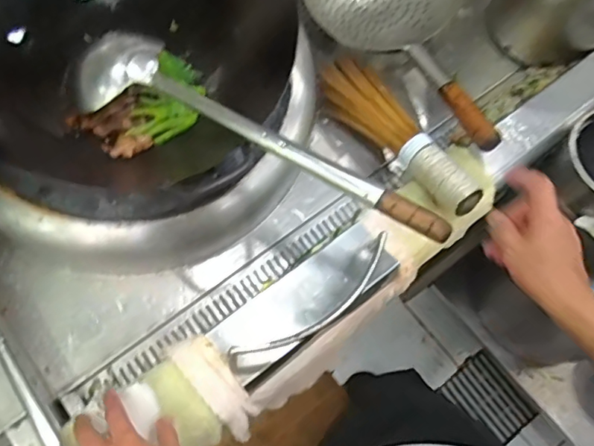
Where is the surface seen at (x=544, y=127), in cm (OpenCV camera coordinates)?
(36.7, -14.2, 82.5)

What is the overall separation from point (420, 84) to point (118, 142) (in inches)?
18.42

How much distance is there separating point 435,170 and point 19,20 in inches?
22.18

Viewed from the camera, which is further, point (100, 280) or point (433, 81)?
point (433, 81)

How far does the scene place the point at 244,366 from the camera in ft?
2.13

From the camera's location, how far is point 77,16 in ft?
2.31

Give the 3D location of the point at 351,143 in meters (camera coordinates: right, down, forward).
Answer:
(0.084, -0.123, 0.839)

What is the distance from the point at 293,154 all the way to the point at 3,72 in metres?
0.34

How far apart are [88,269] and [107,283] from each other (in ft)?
0.11

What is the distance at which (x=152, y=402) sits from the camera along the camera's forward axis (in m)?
0.59

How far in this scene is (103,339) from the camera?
0.70 meters

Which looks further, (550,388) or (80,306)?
(550,388)

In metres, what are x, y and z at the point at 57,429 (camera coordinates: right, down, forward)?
(-0.273, 0.236, 0.595)

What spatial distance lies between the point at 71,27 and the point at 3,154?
0.23 m

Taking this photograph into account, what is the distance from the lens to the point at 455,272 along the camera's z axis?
130.0 cm

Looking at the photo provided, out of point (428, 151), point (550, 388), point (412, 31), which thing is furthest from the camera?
point (550, 388)

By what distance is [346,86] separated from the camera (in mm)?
800

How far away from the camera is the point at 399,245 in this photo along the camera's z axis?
2.360ft

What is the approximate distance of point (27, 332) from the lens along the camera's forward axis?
0.68 m

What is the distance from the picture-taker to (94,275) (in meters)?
0.72

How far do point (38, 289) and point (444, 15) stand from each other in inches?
29.15

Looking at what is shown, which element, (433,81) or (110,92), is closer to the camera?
(110,92)

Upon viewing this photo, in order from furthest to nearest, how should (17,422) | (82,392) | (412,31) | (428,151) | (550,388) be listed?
(550,388) > (412,31) > (428,151) > (82,392) > (17,422)
